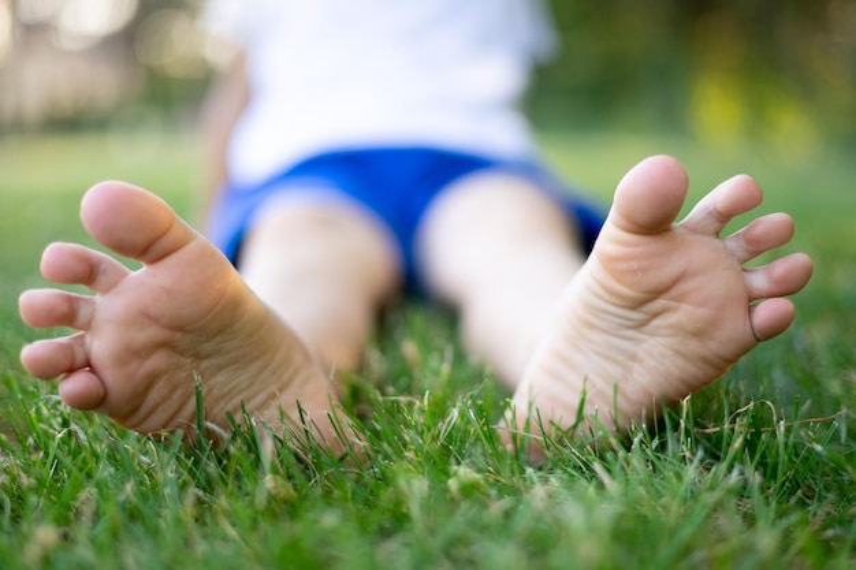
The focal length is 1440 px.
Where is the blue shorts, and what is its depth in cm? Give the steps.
Location: (387, 192)
Edges: (218, 200), (598, 205)
Apparent span = √((598 - 218)² + (205 - 200)²) = 380 px
True span ≈ 30.0 cm
Depth = focal length · true span / apparent span = 1440 · 30.0 / 380 = 113.7 cm
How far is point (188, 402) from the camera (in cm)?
73.3
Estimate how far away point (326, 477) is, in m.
0.696
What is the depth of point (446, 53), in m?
1.305
